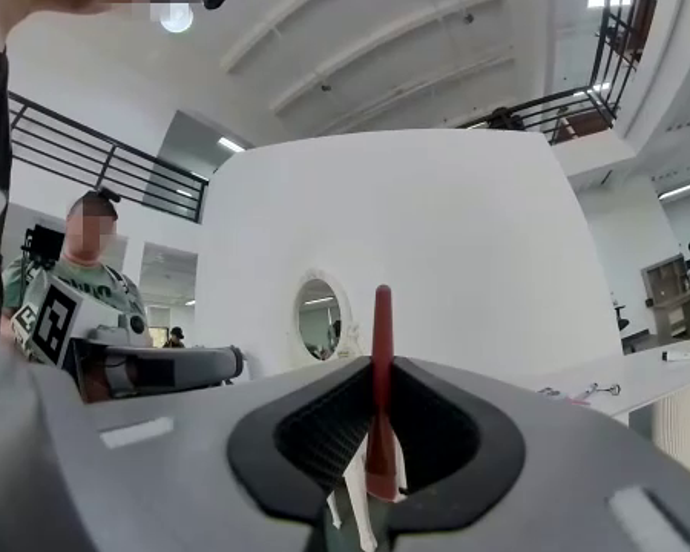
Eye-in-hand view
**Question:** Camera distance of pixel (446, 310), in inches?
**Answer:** 45.2 inches

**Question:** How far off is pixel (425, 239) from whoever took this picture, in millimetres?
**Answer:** 1263 millimetres

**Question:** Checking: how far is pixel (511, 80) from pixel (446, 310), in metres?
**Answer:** 6.232 metres

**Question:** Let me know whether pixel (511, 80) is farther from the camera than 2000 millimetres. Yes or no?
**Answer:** Yes

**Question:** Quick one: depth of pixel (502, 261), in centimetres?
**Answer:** 100.0 centimetres

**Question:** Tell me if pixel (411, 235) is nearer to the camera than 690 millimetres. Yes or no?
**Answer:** No

